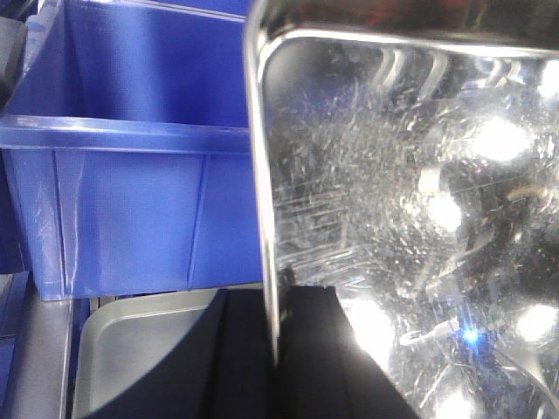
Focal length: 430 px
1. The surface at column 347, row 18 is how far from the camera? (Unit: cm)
14.8 centimetres.
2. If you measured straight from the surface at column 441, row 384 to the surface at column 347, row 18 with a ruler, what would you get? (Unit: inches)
6.0 inches.
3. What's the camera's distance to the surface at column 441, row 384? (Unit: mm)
185 millimetres.
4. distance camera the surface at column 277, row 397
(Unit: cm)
8.1 centimetres.
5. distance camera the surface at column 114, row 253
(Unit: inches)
14.3 inches.
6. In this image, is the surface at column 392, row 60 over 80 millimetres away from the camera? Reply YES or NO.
YES.
